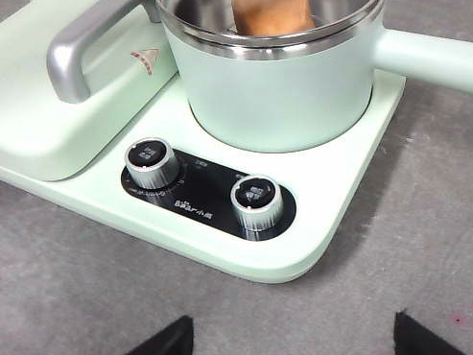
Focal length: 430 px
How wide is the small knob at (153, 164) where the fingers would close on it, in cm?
3.2 cm
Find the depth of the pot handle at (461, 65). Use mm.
277 mm
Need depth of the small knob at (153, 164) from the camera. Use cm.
29.8 cm
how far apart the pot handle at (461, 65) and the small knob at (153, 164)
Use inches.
8.4 in
